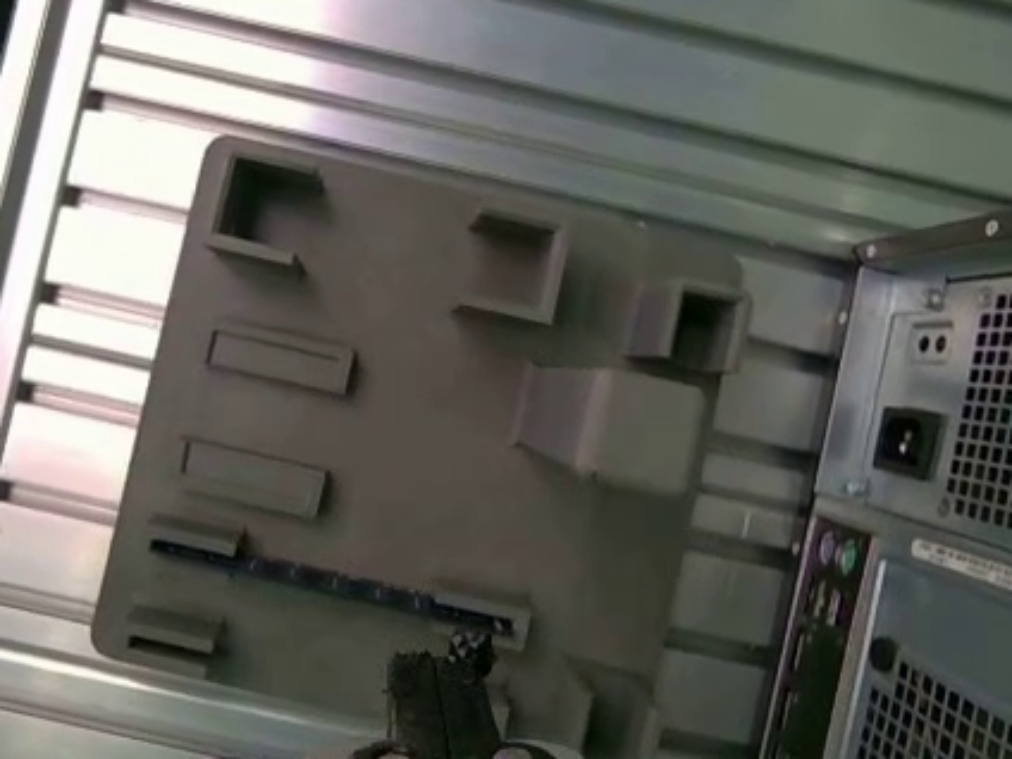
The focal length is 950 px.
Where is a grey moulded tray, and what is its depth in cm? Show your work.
Location: (433, 387)
Opposite edges: (151, 384), (688, 511)
Size in the image = √((688 - 151)² + (511 - 384)²) = 552 px
Real size ≈ 21.5 cm
Distance from the camera = focal length · real size / size in the image = 950 · 21.5 / 552 = 37.0 cm
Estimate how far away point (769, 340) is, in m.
0.378
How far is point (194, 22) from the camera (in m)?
0.380
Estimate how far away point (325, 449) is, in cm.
36.5
